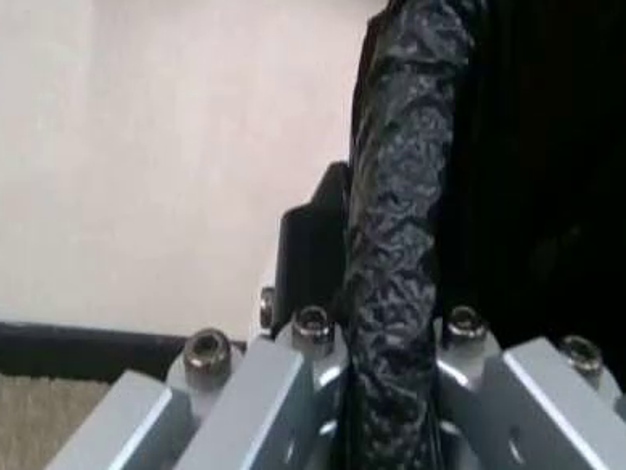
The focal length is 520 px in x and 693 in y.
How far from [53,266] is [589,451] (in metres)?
0.521

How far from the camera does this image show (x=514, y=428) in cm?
8.0

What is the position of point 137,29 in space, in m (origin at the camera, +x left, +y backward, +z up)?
(0.144, -0.421, 0.127)

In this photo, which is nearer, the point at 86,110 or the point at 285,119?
the point at 86,110

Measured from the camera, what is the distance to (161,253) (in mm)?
531

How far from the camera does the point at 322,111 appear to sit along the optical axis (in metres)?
0.509

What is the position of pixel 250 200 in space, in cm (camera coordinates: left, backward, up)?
(6.4, -53.3, 2.7)

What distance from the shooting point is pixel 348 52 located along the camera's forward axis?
486 mm

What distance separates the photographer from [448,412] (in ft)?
0.307

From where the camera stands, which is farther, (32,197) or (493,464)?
(32,197)

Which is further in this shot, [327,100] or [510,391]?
[327,100]

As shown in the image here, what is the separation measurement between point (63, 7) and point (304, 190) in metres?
0.259

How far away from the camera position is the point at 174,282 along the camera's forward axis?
554mm

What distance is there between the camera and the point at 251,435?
0.236 ft

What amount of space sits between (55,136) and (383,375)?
1.415 feet

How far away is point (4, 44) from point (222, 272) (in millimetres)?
265

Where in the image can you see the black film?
[398,292]

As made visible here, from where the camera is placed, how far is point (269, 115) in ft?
1.622
